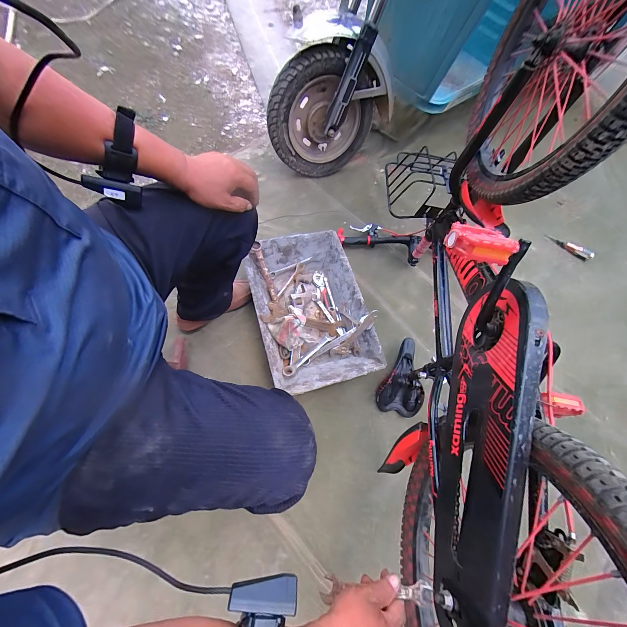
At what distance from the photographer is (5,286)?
17.3 centimetres

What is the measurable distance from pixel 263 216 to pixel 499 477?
3.230 ft

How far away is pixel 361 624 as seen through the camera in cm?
30.4

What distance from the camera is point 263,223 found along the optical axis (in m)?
1.016

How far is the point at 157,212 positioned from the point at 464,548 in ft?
2.194

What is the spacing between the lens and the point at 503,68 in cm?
59.0

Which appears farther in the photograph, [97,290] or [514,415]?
[514,415]

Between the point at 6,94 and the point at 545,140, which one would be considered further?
the point at 545,140

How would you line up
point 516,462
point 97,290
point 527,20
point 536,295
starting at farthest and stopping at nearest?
point 527,20 → point 536,295 → point 516,462 → point 97,290

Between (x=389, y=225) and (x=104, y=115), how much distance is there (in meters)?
0.904

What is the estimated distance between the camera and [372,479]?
2.359 feet

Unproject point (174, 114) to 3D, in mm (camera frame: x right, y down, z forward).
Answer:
(-637, -916, 1236)

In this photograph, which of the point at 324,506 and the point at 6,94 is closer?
the point at 6,94

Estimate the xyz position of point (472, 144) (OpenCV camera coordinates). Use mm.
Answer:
(348, -370, 589)

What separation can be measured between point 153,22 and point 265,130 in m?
1.111

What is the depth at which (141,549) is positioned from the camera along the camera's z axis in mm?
628

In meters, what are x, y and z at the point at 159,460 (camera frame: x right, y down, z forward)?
(-0.174, 0.166, 0.305)

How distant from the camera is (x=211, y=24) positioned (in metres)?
1.626

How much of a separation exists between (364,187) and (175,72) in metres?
1.177

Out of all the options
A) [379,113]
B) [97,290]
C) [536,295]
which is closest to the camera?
[97,290]

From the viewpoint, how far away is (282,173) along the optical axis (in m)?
1.133

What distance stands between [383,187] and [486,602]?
1156 mm

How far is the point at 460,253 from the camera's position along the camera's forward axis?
13.52 inches
